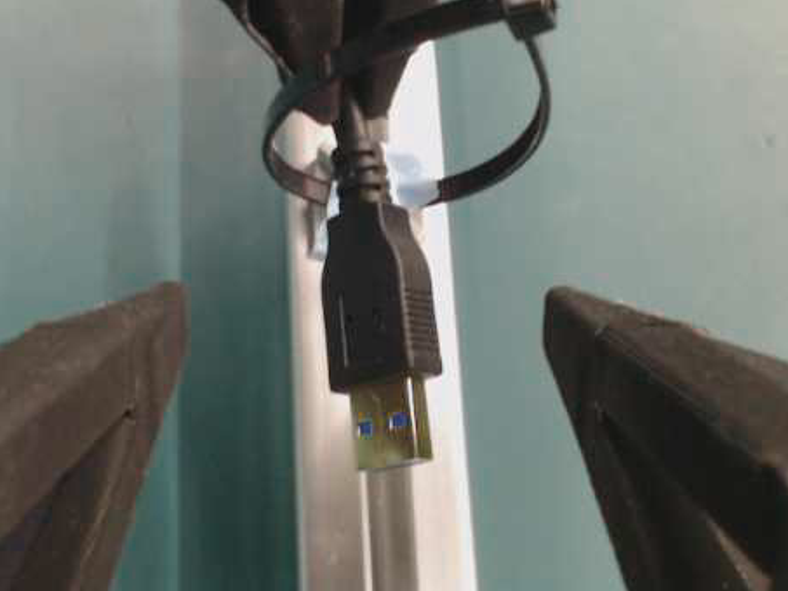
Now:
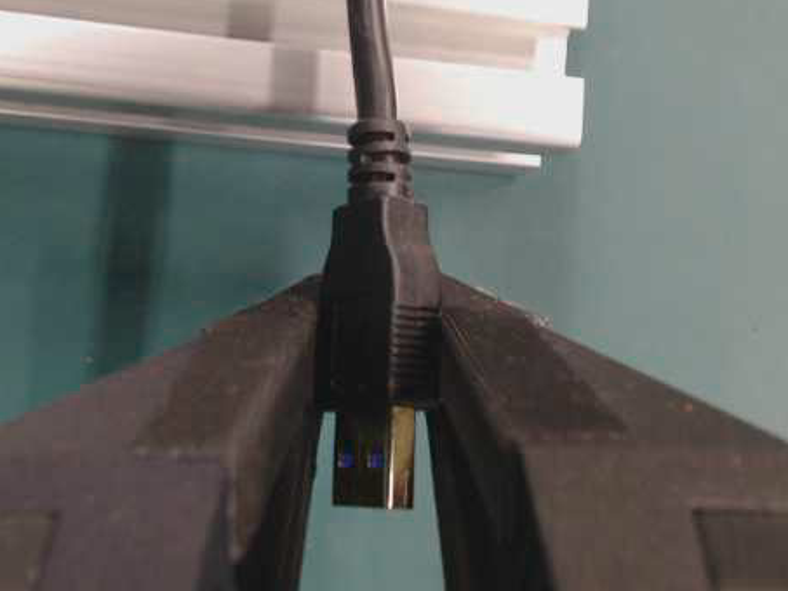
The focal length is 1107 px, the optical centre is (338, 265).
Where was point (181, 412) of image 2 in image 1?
on the gripper
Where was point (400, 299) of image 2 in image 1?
moved
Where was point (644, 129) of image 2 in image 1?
out of view
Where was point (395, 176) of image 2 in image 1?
moved
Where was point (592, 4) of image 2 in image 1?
out of view
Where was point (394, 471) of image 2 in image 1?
moved
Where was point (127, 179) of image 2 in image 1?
out of view
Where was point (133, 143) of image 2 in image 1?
out of view
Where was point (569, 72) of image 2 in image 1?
out of view
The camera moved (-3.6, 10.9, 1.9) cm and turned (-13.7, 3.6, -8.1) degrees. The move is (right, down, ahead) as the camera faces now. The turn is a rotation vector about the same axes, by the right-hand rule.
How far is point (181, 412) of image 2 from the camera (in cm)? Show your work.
Same point in image 1: it moves with the camera, so can't triangulate
Estimated depth ≈ 9.0 cm
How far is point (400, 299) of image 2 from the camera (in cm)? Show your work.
Same point in image 1: it moved, so can't triangulate
Estimated depth ≈ 13.9 cm
